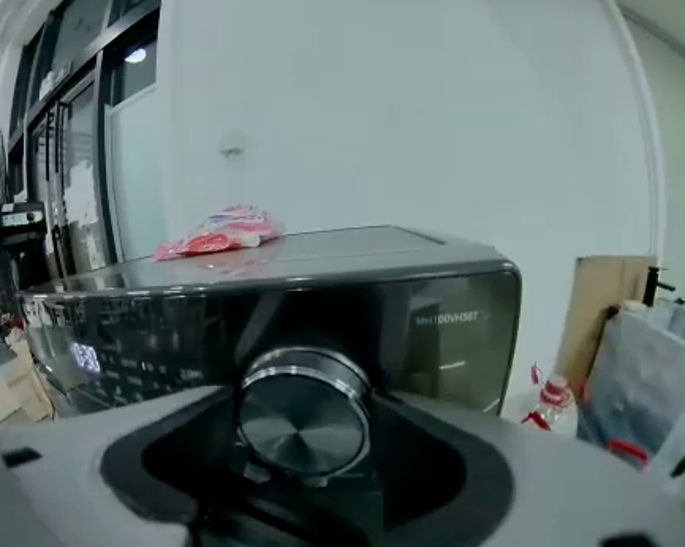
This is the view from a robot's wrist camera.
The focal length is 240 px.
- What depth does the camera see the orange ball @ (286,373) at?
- This image doesn't seem to have an orange ball in it.
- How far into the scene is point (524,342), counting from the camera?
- 856 millimeters
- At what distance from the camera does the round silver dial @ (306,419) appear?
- 79 millimeters
